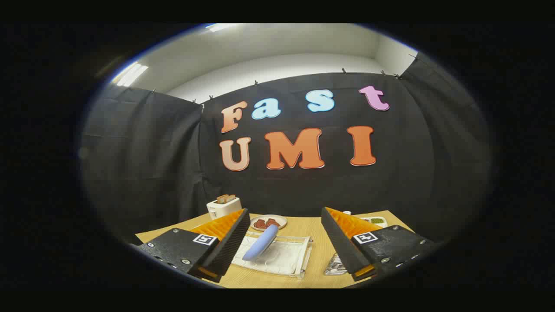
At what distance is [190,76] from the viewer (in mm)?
1315

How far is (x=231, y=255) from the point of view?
0.268 feet

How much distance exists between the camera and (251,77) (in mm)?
1146

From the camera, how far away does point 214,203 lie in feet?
2.342

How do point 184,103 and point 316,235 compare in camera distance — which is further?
point 184,103

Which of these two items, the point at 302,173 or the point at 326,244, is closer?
the point at 326,244

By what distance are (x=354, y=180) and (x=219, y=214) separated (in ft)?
2.538

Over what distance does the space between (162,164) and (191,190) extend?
36.6 cm

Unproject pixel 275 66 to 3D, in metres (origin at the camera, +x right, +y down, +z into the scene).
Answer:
(-0.057, -1.070, 1.090)

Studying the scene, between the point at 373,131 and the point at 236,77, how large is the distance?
4.604ft

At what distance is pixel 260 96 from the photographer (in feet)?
3.252

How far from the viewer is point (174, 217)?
2.758 feet

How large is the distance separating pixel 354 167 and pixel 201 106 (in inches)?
61.11

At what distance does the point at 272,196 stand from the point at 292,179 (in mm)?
188

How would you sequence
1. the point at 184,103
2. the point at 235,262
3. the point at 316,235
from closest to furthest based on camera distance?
the point at 235,262 → the point at 316,235 → the point at 184,103

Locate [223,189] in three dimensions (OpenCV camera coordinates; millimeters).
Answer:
(-473, 261, 1074)

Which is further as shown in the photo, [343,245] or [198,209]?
[198,209]

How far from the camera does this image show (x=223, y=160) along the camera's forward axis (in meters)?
1.080

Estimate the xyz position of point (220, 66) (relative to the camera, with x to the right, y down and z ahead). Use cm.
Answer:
(-76.6, -136.8, 126.9)

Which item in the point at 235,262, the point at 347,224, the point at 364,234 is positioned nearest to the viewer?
the point at 364,234

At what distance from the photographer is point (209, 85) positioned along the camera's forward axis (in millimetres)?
1306

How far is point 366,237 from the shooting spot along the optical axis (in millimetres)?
71

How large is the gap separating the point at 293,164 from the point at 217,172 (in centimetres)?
66.1
